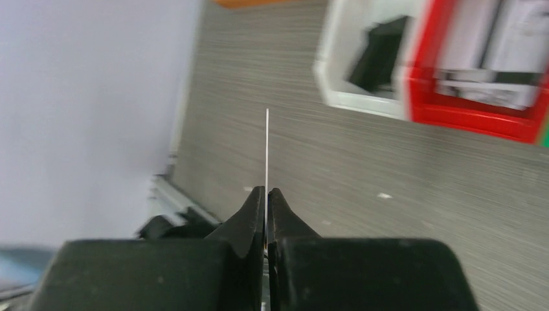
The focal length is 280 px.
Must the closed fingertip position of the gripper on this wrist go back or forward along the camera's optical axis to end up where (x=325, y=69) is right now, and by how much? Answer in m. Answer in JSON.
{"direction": "forward", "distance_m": 0.226}

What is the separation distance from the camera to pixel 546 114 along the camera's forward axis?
0.237 m

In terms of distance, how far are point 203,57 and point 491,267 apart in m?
0.689

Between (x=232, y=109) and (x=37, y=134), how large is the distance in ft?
1.487

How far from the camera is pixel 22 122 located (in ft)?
1.996

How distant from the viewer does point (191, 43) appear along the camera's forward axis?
0.748 meters

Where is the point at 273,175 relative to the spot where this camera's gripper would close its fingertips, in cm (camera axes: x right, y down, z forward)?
(0.8, 1.3, 38.4)

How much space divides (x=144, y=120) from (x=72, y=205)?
0.951 feet

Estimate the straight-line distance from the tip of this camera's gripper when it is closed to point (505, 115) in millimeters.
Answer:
280

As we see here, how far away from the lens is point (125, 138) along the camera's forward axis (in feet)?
2.543

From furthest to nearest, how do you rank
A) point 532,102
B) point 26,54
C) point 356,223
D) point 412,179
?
point 26,54 → point 356,223 → point 412,179 → point 532,102

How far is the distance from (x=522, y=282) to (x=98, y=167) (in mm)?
864

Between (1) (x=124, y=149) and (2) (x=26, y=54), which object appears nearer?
(2) (x=26, y=54)

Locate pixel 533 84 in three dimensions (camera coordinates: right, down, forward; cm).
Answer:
(25.3, -7.2, 26.8)

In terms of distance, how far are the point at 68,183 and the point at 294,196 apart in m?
0.598

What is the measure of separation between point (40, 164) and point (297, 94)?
625 millimetres

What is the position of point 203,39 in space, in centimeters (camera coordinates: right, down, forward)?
(-17.2, -30.4, 70.8)

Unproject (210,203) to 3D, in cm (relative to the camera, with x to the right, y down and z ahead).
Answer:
(-14.4, 10.7, 66.9)

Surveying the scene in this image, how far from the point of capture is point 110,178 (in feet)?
2.551

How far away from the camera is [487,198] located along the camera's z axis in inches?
12.22

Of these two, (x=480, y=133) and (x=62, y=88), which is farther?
(x=62, y=88)

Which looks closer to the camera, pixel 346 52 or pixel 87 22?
pixel 346 52

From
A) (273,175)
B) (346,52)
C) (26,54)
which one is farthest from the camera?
(26,54)

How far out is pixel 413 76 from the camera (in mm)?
294

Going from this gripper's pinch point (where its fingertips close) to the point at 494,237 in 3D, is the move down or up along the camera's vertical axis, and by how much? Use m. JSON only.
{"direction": "down", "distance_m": 0.069}

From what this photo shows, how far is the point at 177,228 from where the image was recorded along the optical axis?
58.1 centimetres

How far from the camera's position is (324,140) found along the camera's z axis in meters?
0.458
